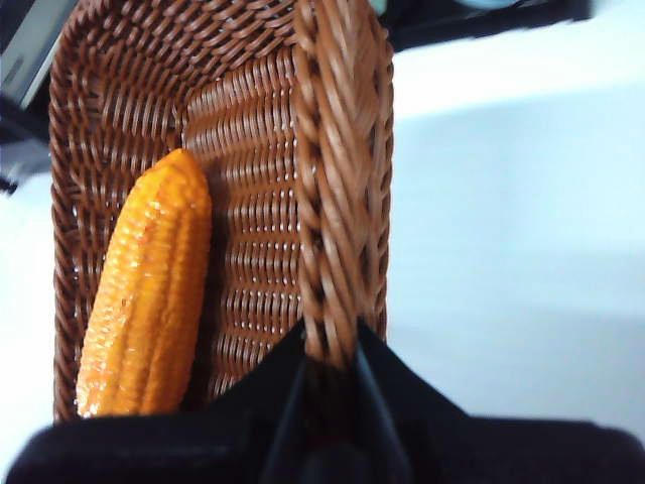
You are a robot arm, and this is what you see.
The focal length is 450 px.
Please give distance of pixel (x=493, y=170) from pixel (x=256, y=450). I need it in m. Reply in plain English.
The distance from pixel (x=493, y=170) to pixel (x=256, y=450) is 0.33 metres.
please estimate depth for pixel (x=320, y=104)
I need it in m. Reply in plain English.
The estimated depth of pixel (x=320, y=104) from the camera is 0.11 metres.
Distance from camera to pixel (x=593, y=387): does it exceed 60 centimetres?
nope
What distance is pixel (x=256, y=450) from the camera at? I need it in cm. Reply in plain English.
From where the picture was taken, pixel (x=256, y=450) is about 7 centimetres away.
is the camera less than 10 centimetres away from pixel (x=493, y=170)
nope
